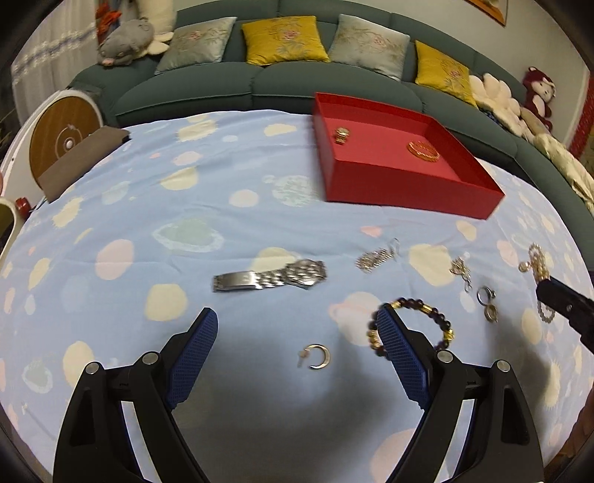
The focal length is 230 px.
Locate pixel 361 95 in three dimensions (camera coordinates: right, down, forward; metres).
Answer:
(0.244, -0.596, 0.723)

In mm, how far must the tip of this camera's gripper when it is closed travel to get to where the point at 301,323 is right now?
26

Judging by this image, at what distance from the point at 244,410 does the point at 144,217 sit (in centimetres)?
19.8

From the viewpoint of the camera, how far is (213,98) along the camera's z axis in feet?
2.37

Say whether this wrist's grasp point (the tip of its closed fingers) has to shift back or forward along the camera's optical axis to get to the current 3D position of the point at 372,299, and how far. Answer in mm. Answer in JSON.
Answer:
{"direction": "forward", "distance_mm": 34}

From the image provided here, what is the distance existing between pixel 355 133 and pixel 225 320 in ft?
1.10

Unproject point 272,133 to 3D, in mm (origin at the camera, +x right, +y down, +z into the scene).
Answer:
(-39, -174, 313)

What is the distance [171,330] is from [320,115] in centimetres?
29.0

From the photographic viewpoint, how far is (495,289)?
0.571 feet

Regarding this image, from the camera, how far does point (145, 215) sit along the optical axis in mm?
197

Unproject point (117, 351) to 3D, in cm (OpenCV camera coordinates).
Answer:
(-13.4, 7.5, 11.8)

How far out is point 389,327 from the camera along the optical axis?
0.10 metres

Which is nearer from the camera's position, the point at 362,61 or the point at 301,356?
the point at 301,356

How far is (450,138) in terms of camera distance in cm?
30.1

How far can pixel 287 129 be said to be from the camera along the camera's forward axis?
1.066ft

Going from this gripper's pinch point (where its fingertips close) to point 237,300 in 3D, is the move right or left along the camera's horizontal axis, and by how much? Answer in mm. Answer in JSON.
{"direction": "left", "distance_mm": 43}

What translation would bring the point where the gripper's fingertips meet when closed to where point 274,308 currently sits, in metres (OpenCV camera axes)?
(-0.016, 0.006, 0.026)

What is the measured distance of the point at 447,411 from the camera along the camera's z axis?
0.04 metres

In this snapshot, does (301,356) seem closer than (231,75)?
Yes

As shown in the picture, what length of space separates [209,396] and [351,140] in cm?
35.6

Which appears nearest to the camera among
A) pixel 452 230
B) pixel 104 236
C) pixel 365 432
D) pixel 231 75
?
pixel 365 432

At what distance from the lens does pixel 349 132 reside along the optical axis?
33.7cm

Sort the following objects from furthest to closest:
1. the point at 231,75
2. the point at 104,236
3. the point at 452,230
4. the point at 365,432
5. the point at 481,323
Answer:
1. the point at 231,75
2. the point at 452,230
3. the point at 104,236
4. the point at 481,323
5. the point at 365,432

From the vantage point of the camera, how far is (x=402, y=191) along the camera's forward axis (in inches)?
8.38

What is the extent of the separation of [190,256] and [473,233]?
0.31 meters

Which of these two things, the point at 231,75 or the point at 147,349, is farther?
the point at 231,75

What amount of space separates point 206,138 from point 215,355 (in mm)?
298
